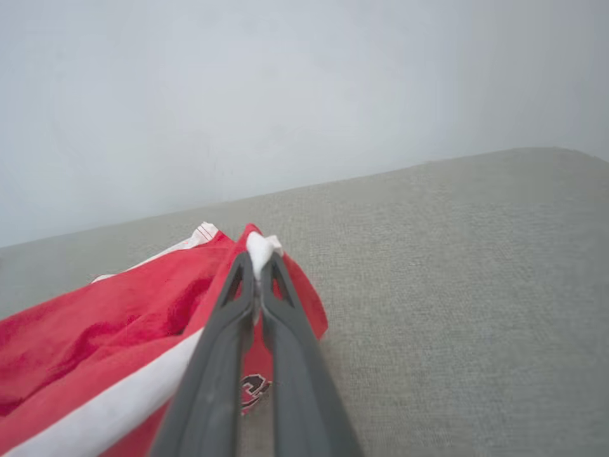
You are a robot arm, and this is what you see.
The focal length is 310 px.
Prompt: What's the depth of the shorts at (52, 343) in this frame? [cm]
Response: 20

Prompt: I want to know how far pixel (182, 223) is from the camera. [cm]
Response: 40

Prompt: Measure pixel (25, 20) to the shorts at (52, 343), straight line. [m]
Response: 0.55

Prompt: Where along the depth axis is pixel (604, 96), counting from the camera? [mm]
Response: 525

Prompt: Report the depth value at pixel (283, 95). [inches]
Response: 20

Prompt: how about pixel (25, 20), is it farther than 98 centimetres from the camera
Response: No

